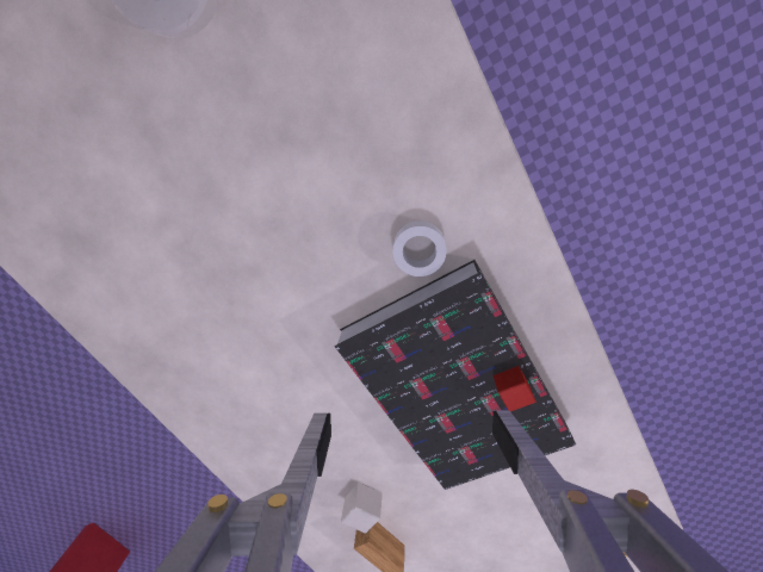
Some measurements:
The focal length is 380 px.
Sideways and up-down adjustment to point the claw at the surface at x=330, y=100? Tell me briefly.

56mm left and 182mm up.

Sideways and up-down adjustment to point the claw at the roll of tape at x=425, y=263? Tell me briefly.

Shift it 30mm right and 38mm up.

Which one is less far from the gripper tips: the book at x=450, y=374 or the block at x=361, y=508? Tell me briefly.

The book.

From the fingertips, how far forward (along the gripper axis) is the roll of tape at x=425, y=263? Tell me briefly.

It's 234mm.

